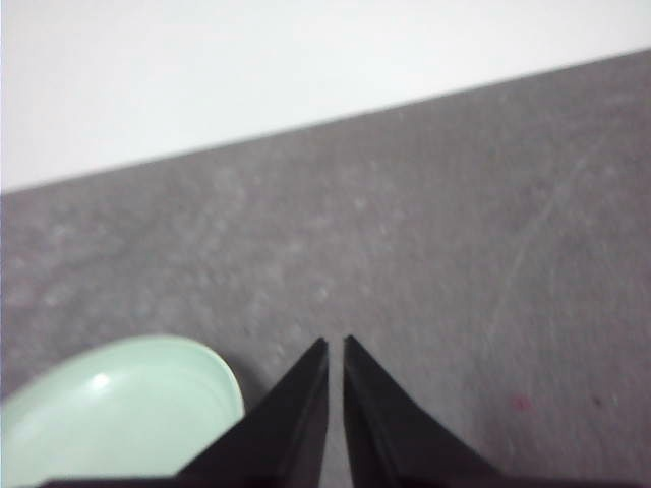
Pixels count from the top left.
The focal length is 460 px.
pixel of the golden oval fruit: No golden oval fruit visible
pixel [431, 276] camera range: 35.1 centimetres
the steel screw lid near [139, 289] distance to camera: No steel screw lid in view
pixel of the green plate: [118, 411]
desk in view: Yes
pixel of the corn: Not in frame
